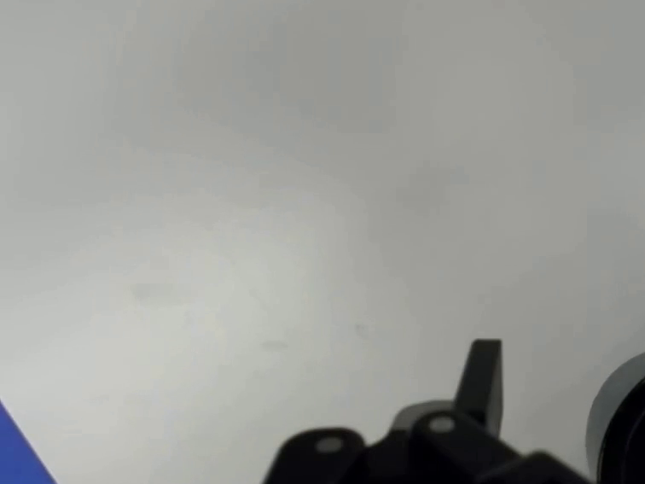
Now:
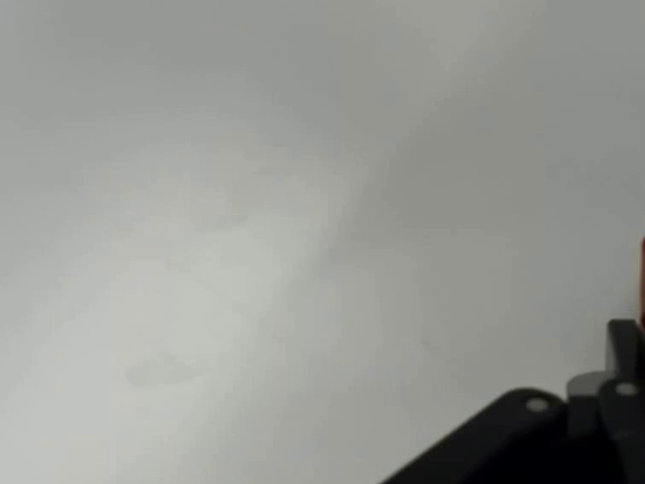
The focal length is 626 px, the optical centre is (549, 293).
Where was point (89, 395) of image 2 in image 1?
[98, 299]
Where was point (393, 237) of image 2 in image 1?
[362, 249]
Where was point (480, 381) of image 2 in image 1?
[390, 372]
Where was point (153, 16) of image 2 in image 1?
[256, 65]
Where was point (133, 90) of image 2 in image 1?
[224, 104]
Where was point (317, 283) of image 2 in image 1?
[296, 265]
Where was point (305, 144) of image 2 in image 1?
[324, 170]
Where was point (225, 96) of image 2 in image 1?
[283, 125]
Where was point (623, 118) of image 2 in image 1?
[545, 214]
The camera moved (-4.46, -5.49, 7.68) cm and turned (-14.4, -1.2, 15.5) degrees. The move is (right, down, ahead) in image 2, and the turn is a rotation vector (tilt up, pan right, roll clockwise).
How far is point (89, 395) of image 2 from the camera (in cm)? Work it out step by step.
Same point in image 1: (98, 299)
Lens distortion: small
Corrected for the turn = (98, 299) rotated by (14.4, 1.2, -15.5) degrees = (112, 261)
Disparity in y = 261 - 395 = -134 px
Pixels from centre = 261 - 293 = -32 px
Depth = (focal length * move down - pixels from centre * move ahead) / disparity = (626 * (-5.49) - (-32) * 7.68) / (-134) = (-3436.74 - (-245.76)) / (-134) = -3190.98 / (-134) = 23.8 cm
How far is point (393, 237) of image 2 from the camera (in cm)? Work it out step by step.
Same point in image 1: (362, 249)
Lens distortion: small
Corrected for the turn = (362, 249) rotated by (14.4, 1.2, -15.5) degrees = (342, 140)
Disparity in y = 140 - 237 = -97 px
Pixels from centre = 140 - 293 = -153 px
Depth = (focal length * move down - pixels from centre * move ahead) / disparity = (626 * (-5.49) - (-153) * 7.68) / (-97) = (-3436.74 - (-1175.04)) / (-97) = -2261.7 / (-97) = 23.3 cm
